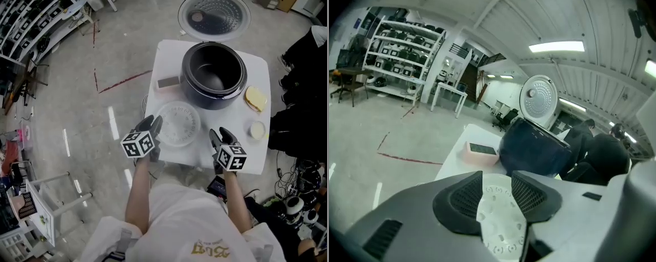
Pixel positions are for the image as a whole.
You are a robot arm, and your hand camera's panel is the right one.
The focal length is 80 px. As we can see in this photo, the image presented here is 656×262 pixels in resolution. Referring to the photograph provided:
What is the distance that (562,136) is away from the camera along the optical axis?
4.510 ft

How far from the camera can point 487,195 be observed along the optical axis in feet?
0.644

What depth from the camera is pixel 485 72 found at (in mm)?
5012

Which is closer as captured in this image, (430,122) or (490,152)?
(490,152)

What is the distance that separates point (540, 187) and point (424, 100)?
303.9 cm

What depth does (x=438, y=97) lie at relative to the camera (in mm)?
2389

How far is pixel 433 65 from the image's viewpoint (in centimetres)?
173.0

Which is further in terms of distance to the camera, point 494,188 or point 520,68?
point 520,68

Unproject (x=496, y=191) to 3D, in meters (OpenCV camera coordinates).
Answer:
(0.009, 0.173, 0.215)

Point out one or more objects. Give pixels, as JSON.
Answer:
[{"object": "tray", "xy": [500, 216]}]

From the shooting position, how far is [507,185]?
0.768ft

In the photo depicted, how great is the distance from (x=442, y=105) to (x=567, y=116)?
5.743 metres

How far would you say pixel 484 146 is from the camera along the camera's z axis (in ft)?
1.092

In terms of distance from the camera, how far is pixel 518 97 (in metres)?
3.880

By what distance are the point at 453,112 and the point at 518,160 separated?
2.887 metres

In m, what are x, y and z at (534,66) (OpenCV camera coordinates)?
(1.540, -2.397, 2.454)

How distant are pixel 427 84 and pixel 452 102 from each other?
98.1 cm

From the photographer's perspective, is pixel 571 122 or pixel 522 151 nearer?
pixel 522 151
